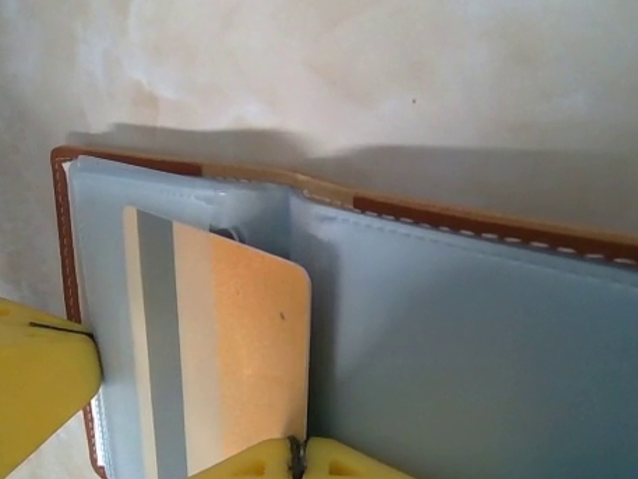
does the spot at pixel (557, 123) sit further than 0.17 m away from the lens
no
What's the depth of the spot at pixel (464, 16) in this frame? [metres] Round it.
0.08 m
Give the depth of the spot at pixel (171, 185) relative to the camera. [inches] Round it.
4 in
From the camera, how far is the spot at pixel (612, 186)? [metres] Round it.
0.07 m
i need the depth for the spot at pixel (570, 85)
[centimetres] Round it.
7 cm
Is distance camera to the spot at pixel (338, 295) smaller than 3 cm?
no
